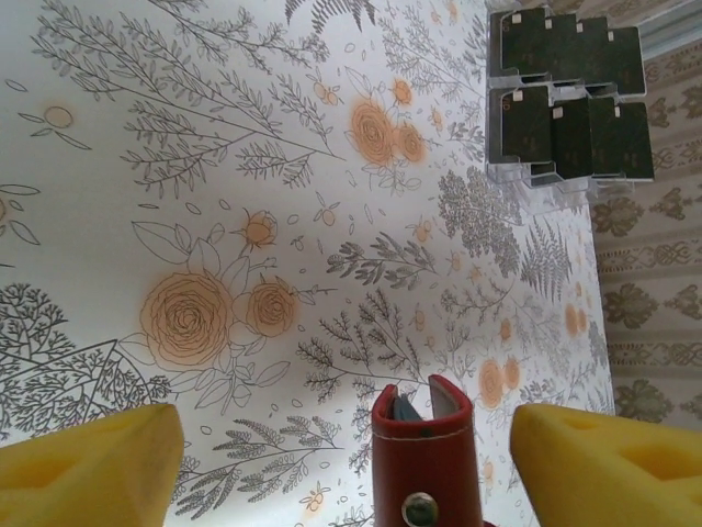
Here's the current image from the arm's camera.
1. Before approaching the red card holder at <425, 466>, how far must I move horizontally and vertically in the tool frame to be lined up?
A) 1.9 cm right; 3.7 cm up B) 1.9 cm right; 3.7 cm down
B) 1.9 cm right; 3.7 cm down
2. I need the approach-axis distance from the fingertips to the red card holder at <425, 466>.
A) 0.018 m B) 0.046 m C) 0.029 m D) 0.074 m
A) 0.018 m
